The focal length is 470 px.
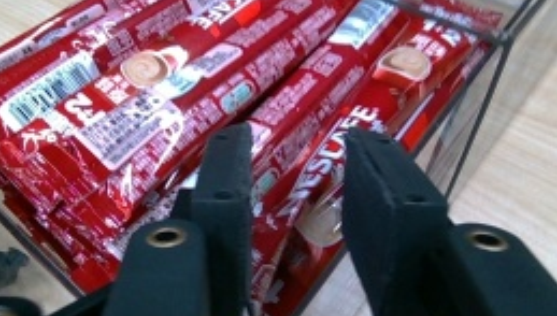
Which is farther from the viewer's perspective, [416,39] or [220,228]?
[416,39]

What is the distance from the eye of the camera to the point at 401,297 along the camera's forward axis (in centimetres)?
8.0

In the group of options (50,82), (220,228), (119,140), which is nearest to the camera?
(220,228)

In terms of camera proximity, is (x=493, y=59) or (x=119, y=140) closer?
(x=119, y=140)

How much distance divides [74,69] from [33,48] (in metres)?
0.02

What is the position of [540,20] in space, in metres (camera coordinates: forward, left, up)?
(0.168, -0.093, 0.049)

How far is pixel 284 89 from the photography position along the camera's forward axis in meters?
0.15

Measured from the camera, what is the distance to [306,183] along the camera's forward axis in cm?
11.7

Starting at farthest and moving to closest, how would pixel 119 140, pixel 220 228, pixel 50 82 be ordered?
pixel 50 82
pixel 119 140
pixel 220 228

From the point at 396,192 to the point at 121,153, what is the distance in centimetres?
7.2

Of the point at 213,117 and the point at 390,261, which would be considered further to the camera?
the point at 213,117

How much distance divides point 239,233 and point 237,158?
0.70 inches

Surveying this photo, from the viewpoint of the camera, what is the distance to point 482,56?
0.15 m

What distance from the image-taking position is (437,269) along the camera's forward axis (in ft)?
0.24

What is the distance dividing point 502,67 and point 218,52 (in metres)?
0.09

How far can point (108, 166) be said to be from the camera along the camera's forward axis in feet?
0.38

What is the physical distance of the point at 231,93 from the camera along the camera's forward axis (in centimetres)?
13.4

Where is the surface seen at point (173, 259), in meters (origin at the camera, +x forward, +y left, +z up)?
(0.065, 0.015, -0.014)

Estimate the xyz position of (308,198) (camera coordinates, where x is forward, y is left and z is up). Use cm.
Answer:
(11.7, -0.7, -1.0)

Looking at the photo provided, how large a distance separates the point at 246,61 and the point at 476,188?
0.499 ft

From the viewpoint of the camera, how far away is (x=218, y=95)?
0.435ft

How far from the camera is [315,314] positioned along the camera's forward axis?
0.445 ft

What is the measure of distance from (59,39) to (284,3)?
7.8 cm
